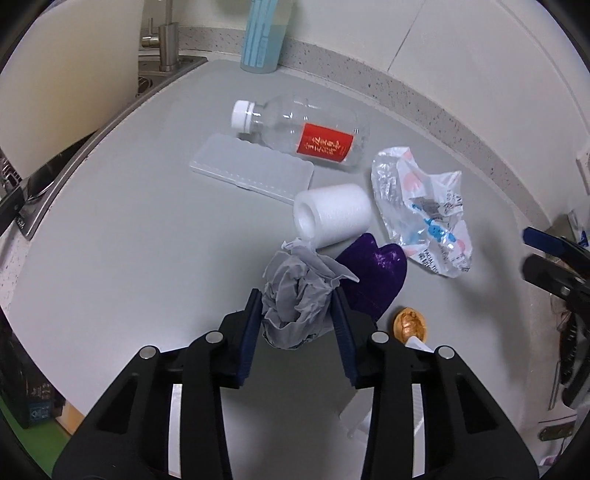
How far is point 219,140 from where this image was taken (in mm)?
199

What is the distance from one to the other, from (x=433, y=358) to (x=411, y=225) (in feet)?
0.489

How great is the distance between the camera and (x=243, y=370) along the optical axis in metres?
0.070

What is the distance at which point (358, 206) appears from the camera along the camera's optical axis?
0.516ft

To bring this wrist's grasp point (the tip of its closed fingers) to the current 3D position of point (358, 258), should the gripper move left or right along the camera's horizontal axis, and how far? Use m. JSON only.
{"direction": "right", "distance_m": 0.046}

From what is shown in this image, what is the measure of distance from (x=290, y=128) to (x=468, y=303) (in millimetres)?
264

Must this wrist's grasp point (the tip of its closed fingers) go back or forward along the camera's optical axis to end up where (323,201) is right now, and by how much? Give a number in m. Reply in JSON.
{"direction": "forward", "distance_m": 0.020}

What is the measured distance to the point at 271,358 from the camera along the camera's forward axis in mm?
137

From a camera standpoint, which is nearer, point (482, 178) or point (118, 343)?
point (118, 343)

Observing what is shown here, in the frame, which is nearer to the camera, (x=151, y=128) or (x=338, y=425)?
(x=338, y=425)

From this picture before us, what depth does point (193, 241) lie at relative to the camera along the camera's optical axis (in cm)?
15.9

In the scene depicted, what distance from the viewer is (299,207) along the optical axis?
0.556 feet

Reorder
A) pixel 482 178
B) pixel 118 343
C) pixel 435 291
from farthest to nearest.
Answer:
pixel 482 178 → pixel 435 291 → pixel 118 343

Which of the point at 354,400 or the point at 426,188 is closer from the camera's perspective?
the point at 354,400

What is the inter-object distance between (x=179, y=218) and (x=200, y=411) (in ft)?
0.493

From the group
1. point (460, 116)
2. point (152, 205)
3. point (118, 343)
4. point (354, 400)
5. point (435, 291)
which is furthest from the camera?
point (460, 116)

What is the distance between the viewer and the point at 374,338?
76mm

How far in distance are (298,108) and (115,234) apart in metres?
0.190

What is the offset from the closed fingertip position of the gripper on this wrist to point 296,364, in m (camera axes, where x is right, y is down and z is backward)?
(0.002, 0.051, -0.008)

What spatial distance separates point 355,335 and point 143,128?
0.929 feet

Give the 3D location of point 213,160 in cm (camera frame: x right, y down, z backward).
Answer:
(-7.4, -7.1, -18.8)

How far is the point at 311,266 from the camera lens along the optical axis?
0.410ft

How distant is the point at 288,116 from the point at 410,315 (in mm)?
198

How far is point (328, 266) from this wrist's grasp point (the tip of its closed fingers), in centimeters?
2.8

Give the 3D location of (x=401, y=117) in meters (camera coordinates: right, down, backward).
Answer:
(0.193, -0.219, -0.333)

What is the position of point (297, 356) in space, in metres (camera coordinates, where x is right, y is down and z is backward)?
(0.002, 0.081, -0.141)

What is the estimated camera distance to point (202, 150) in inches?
7.52
